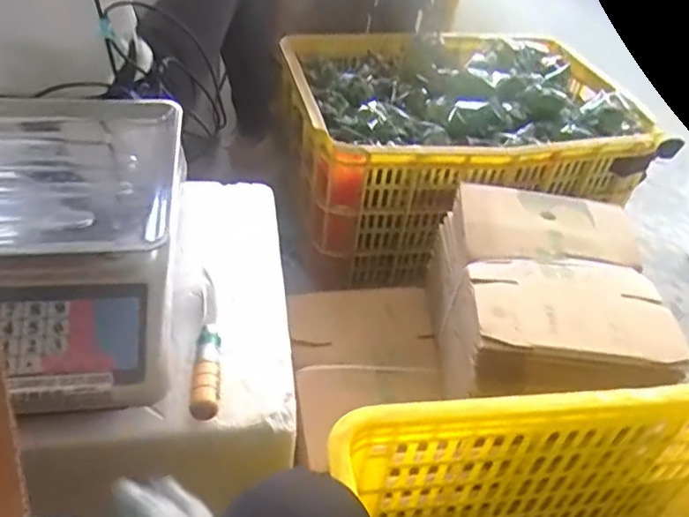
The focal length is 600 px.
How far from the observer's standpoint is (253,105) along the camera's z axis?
1.404 m

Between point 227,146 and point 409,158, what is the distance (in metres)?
0.635

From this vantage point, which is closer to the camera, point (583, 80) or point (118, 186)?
point (118, 186)

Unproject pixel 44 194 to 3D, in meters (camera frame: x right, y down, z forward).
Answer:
(-0.281, -0.060, 0.567)

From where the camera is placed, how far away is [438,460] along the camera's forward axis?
23.12 inches

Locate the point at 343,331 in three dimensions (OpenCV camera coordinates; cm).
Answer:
(-0.1, 9.7, 80.5)

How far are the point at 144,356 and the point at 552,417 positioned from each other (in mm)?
371

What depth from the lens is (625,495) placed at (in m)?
0.707

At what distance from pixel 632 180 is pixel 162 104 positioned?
31.88 inches

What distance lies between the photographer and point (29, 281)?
1.652 ft

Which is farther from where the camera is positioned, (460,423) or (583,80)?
(583,80)

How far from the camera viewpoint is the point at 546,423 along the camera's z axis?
0.571 meters

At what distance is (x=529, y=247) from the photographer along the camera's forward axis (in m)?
0.729

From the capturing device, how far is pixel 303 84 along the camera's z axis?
1.007 metres

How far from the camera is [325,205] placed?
96.1 cm

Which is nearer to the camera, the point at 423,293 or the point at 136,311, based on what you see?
the point at 136,311

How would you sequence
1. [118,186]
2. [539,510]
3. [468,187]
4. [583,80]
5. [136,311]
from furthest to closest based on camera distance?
[583,80]
[468,187]
[539,510]
[118,186]
[136,311]

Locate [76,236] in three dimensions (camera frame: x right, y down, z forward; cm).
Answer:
(-22.8, -1.8, 51.4)

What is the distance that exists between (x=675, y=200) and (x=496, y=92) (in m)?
0.670

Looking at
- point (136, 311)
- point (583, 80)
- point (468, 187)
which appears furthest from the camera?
point (583, 80)

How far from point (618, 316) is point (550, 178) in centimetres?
39.1

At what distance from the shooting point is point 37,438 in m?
0.491

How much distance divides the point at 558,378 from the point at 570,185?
505 mm
